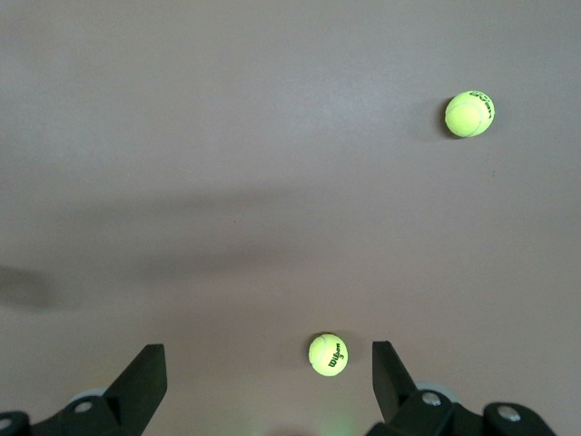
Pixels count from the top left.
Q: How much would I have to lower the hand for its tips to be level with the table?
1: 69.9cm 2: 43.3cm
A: 2
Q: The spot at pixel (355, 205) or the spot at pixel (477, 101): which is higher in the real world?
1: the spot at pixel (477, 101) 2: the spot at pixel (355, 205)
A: 1
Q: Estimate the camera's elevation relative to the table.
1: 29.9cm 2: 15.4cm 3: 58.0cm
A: 3
